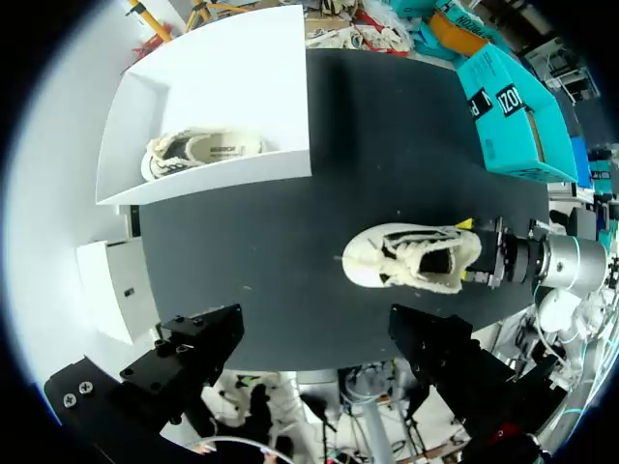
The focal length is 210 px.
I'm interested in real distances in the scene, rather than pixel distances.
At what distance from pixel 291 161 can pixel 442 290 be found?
27.1cm

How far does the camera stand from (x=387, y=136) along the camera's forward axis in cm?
31.9

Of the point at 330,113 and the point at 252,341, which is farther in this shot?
the point at 252,341

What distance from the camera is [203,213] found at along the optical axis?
0.330 m

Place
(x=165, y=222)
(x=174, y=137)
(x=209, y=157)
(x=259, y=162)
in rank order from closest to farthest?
1. (x=259, y=162)
2. (x=174, y=137)
3. (x=209, y=157)
4. (x=165, y=222)

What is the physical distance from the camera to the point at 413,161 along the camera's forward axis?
0.324 metres

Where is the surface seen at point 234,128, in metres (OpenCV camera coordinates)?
(-0.146, -0.198, 0.311)

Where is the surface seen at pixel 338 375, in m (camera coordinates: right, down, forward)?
(0.123, 0.747, 0.921)

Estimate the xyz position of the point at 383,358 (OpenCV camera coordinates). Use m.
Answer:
(0.146, 0.259, 0.367)

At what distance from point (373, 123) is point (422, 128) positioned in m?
0.102

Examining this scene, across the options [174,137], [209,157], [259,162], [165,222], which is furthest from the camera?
[165,222]

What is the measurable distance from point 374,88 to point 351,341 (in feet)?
1.634

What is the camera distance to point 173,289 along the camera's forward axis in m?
0.348

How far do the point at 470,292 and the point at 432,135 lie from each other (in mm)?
347

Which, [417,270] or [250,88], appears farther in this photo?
[250,88]

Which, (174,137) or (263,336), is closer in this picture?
(174,137)

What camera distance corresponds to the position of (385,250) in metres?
0.285

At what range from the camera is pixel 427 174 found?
32.6cm

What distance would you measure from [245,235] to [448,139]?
0.438 metres

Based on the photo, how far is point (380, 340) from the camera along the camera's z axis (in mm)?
361

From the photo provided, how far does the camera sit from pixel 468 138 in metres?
0.315

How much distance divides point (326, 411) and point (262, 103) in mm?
1381

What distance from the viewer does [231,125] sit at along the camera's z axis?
31.1 centimetres
